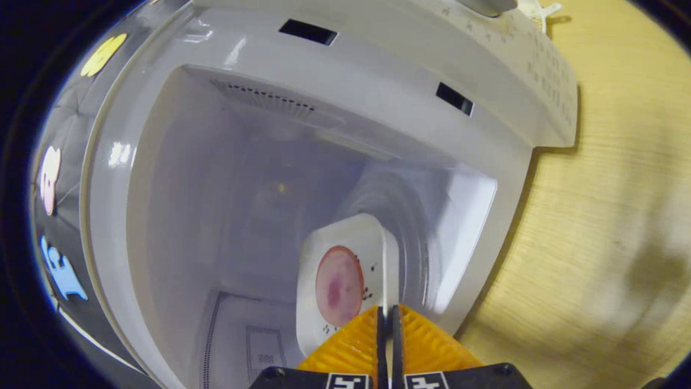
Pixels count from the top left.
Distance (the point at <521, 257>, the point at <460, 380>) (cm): 12.2
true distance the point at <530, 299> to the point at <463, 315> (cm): 5.2
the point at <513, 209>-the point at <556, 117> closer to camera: point at <556, 117>
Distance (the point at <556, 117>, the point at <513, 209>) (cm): 7.8
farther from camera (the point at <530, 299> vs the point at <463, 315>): point at <463, 315>
